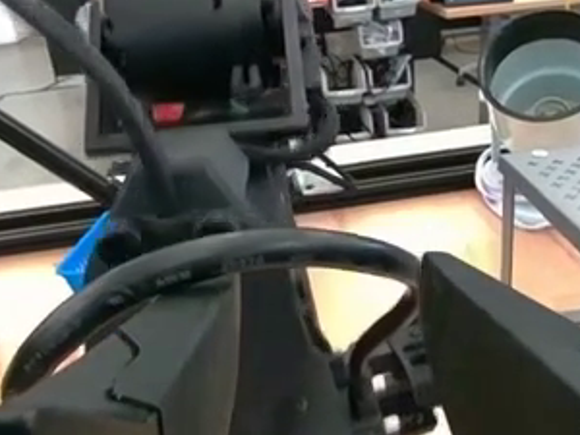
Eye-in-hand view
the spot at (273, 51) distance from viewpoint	217 millimeters
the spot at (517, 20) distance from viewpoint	551 millimeters
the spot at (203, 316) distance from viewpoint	79 millimeters
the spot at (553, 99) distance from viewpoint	552 millimeters
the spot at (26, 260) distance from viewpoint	643 millimeters
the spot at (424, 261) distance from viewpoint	105 millimeters
